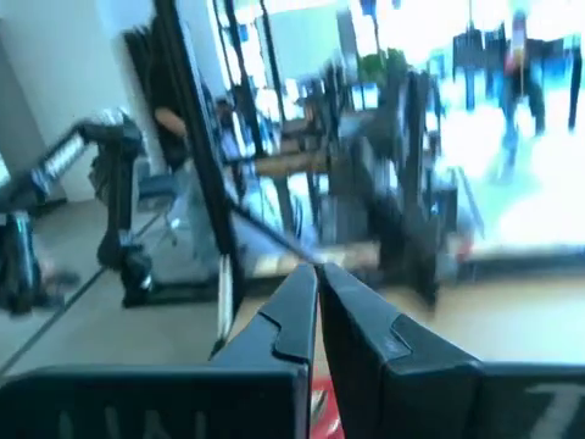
From this vantage point, how far off is the surface at (162, 21) in feet? Answer in a sentence. The distance from the camera to the surface at (162, 21) comes out to 2.2 feet.
Please report the distance between the lens and the surface at (84, 326). (in feet) Answer in a sentence. The z-distance from the camera to the surface at (84, 326) is 8.8 feet.
So how far is the surface at (162, 21) from the surface at (244, 29) in feet? Answer in a sentence. The real-world distance between the surface at (162, 21) and the surface at (244, 29) is approximately 9.5 feet.
Report the depth value at the surface at (529, 62). (in feet) Answer in a sentence. In camera coordinates, the surface at (529, 62) has a depth of 13.0 feet.
What's the spatial distance between the surface at (529, 62) and the surface at (101, 54) in feet? Answer in a sentence. The distance from the surface at (529, 62) to the surface at (101, 54) is 13.8 feet.
Checking: how far is the surface at (101, 54) from my camera right now in feet? Answer in a sentence. From the lens, the surface at (101, 54) is about 12.4 feet away.
i need the depth for the surface at (492, 342)
(in feet) Answer in a sentence. In camera coordinates, the surface at (492, 342) has a depth of 2.1 feet.
Between the surface at (492, 342) and the surface at (248, 161), what's the distance in feet? Answer in a sentence. As the crow flies, the surface at (492, 342) to the surface at (248, 161) is 5.6 feet.
